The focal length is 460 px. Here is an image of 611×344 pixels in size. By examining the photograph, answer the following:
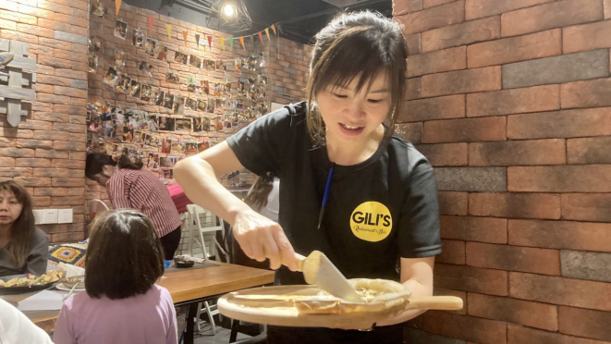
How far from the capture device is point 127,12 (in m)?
4.77

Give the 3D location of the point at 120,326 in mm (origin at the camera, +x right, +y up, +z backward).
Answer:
(-596, -499, -1484)

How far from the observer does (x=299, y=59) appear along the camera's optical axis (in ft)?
21.7

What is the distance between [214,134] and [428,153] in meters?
4.73

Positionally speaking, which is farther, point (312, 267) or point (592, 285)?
point (592, 285)

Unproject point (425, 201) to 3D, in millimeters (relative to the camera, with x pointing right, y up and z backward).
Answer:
(266, -64, -1021)

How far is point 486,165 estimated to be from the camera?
46.3 inches

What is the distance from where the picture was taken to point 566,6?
41.8 inches

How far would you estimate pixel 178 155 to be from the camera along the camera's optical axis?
5.29 metres

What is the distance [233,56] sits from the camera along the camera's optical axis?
5980 millimetres

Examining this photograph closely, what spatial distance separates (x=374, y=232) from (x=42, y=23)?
368 centimetres

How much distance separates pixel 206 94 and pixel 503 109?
4888 millimetres

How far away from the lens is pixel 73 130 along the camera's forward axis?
3814 millimetres

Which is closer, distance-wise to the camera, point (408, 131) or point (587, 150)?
point (587, 150)

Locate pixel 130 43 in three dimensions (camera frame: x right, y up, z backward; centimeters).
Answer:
(-181, 134, -479)

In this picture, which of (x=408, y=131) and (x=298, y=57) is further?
(x=298, y=57)

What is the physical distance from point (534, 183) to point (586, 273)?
0.74 feet

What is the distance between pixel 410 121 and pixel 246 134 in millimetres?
507

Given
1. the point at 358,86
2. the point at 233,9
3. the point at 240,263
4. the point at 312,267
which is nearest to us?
the point at 312,267

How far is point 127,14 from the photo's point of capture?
188 inches

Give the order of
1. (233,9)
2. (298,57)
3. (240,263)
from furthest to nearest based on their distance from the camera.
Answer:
(298,57)
(233,9)
(240,263)

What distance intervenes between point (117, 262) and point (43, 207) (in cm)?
259

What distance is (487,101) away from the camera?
1.18 metres
